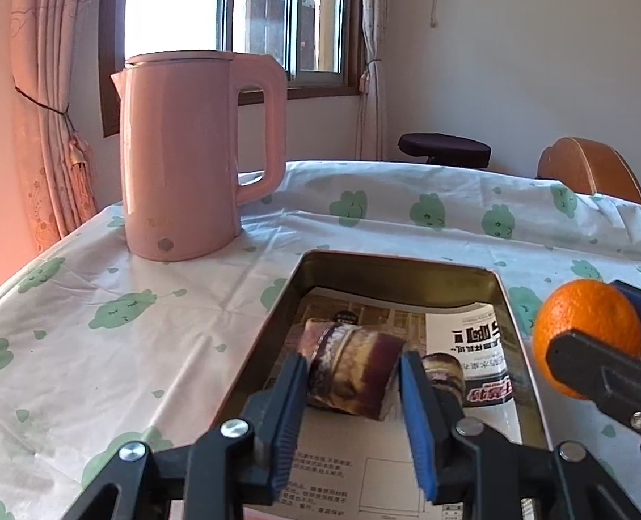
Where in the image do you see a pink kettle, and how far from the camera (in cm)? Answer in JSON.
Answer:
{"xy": [192, 153], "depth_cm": 31.7}

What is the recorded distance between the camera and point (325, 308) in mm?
268

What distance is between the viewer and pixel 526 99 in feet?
6.334

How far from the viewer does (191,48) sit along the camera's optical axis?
1110 mm

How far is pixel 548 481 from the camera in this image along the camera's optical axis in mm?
54

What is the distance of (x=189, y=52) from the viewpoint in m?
0.267

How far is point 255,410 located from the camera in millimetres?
89

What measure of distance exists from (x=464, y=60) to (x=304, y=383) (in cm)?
260.7

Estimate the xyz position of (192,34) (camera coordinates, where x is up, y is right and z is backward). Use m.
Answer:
(0.885, -0.522, -1.086)

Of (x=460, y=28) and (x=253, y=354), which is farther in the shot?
(x=460, y=28)

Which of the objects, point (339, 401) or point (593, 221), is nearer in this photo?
point (339, 401)

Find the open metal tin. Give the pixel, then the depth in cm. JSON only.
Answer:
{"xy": [408, 270], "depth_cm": 25.7}

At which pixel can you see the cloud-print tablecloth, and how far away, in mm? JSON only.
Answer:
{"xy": [79, 318], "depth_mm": 251}

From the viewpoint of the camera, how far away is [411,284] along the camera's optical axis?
0.263 m

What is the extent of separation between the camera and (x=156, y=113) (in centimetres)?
28.5

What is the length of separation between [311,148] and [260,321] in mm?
1762

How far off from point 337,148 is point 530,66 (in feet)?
4.953

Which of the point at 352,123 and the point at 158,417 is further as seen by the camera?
the point at 352,123

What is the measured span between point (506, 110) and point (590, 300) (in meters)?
2.533

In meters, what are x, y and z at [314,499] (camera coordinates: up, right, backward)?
(-0.115, -0.005, -0.138)
